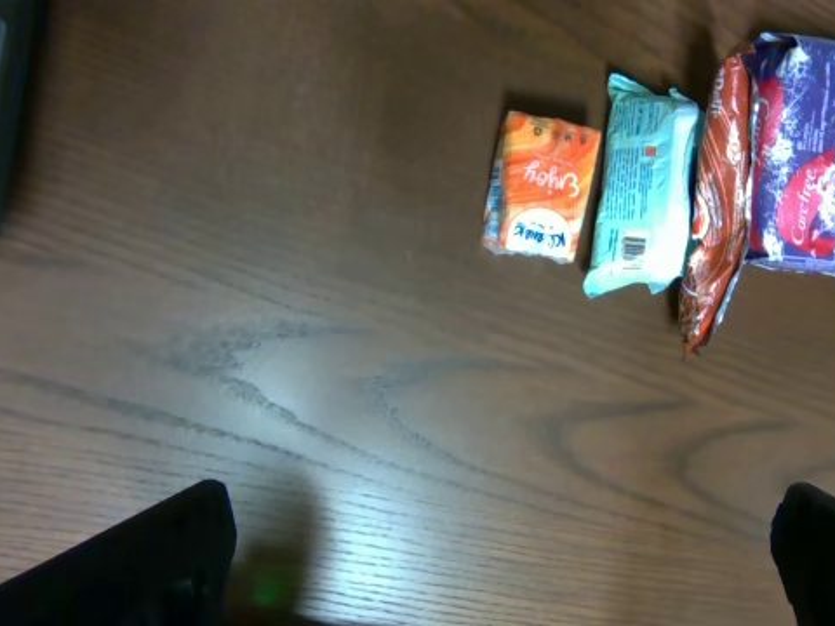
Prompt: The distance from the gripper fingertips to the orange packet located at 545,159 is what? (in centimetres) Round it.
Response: 24 centimetres.

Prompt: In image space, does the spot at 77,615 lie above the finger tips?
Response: No.

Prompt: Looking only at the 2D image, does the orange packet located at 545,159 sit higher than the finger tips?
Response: Yes.

